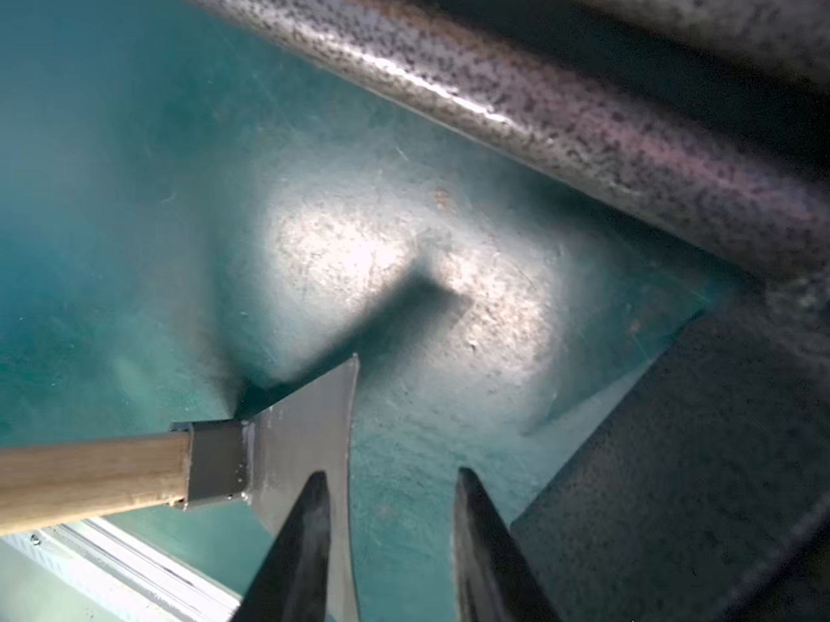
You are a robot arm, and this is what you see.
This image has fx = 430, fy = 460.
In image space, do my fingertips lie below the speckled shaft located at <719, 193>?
yes

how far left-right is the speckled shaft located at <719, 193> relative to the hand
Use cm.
6.0 cm right

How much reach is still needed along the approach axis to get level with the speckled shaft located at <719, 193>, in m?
0.019 m

